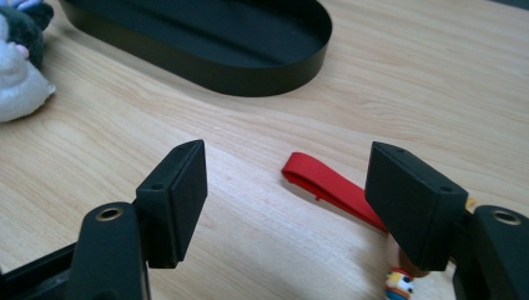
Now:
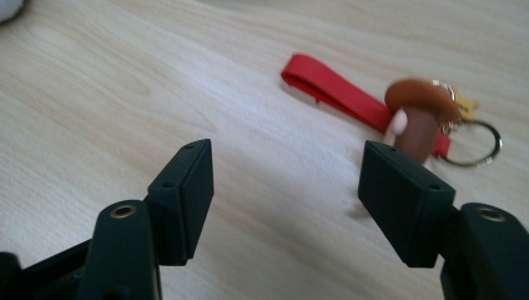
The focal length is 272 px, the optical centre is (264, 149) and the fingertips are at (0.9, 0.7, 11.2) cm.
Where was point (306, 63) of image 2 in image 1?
[304, 160]
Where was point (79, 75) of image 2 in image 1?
[83, 168]
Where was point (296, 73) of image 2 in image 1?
[295, 170]
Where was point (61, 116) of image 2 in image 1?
[57, 210]
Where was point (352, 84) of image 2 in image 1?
[350, 181]
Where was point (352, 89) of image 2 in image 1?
[350, 186]
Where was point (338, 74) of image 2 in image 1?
[336, 172]
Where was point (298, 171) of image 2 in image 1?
[301, 275]
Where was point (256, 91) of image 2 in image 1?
[257, 188]
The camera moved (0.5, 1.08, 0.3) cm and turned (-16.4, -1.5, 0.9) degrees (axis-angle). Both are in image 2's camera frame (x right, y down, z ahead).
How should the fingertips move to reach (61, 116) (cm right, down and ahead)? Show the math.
Match in image 1: (57, 210)
Lens distortion: small
With the camera's turn undone = (57, 210) rotated by (16.4, 1.5, -0.9) degrees = (73, 134)
Shift in y = 134 - 116 = 18 px
Pixels from centre = 134 - 149 = -15 px
Depth = (focal length × move down - pixels from centre × move ahead) / shift = (272 × 1.08 - (-15) × 0.3) / 18 = (293.76 - (-4.5)) / 18 = 298.26 / 18 = 16.6 cm
Right of the camera = (x - centre x) × depth / focal length = (61 - 264) × 16.6 / 272 = -12.4 cm
Down from the camera = (y - centre y) × depth / focal length = (116 - 149) × 16.6 / 272 = -2.0 cm
Offset = (right, down, depth) - fingertips = (-12.4, -2.0, 16.6) - (0.9, 0.7, 11.2) = (-13.3, -2.7, 5.4) cm
Between the fingers? no
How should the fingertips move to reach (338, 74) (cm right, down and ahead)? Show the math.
Match in image 1: (336, 172)
Lens distortion: small
With the camera's turn undone = (336, 172) rotated by (16.4, 1.5, -0.9) degrees = (345, 92)
Shift in y = 92 - 74 = 18 px
Pixels from centre = 92 - 149 = -57 px
Depth = (focal length × move down - pixels from centre × move ahead) / shift = (272 × 1.08 - (-57) × 0.3) / 18 = (293.76 - (-17.1)) / 18 = 310.86 / 18 = 17.3 cm
Right of the camera = (x - centre x) × depth / focal length = (338 - 264) × 17.3 / 272 = 4.7 cm
Down from the camera = (y - centre y) × depth / focal length = (74 - 149) × 17.3 / 272 = -4.8 cm
Offset = (right, down, depth) - fingertips = (4.7, -4.8, 17.3) - (0.9, 0.7, 11.2) = (3.8, -5.5, 6.1) cm
Between the fingers? no
